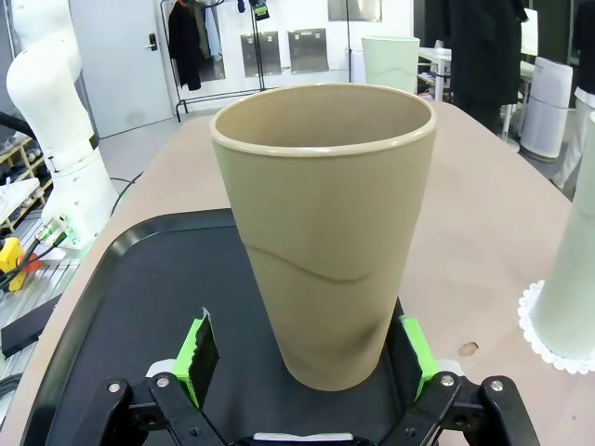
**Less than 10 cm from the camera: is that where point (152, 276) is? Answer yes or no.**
no

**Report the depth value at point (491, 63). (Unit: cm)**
It's roughly 147.8 cm from the lens.

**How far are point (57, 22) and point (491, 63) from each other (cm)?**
approx 190.3 cm

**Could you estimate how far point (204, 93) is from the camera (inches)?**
Roughly 137.8 in.

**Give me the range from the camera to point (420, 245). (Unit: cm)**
Looks like 29.7 cm.

